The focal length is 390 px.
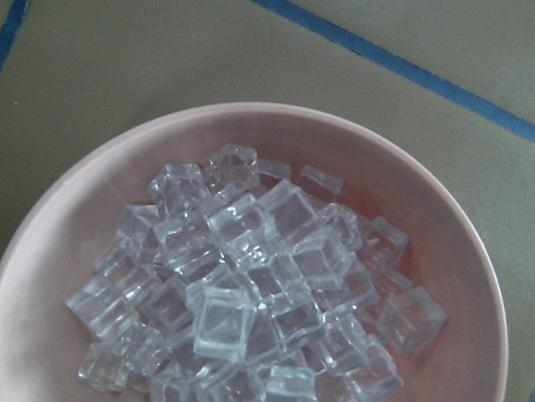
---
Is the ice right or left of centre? left
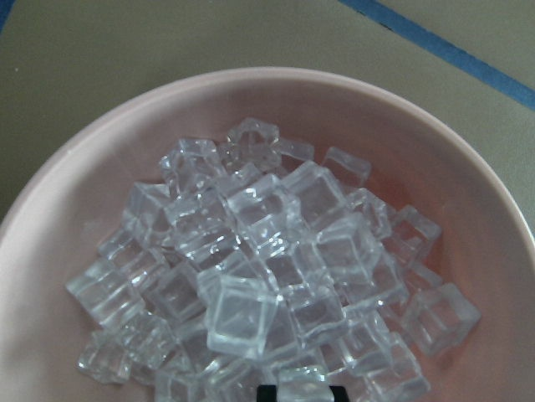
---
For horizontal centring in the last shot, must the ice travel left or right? left
